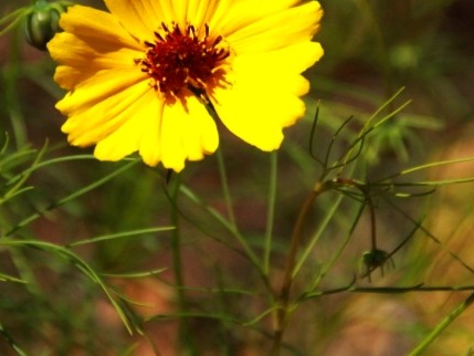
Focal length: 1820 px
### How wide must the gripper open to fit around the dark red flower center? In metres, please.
0.013 m

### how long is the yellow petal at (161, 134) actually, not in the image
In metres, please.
0.017 m end to end.

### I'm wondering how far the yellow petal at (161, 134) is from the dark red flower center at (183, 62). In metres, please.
It's about 0.013 m.

